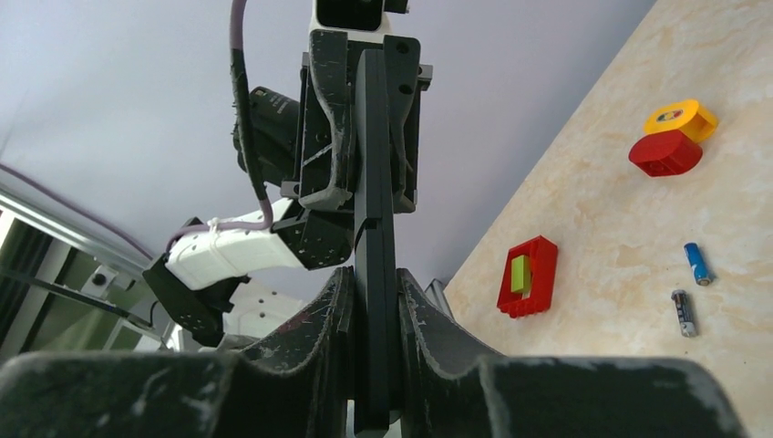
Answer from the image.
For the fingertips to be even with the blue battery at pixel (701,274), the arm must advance 10.1 cm.
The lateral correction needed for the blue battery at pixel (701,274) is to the right.
